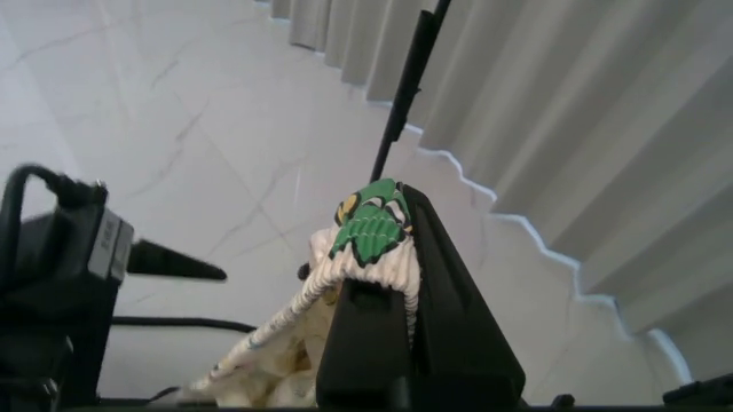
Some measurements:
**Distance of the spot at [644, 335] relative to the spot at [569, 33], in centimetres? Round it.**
99 cm

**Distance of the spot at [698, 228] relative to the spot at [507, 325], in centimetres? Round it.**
57 cm

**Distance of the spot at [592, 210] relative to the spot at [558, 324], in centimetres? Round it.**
38 cm

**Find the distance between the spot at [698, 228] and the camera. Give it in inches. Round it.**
38 in

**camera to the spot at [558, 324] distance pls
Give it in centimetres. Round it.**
117 cm

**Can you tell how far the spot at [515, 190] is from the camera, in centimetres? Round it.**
134 cm

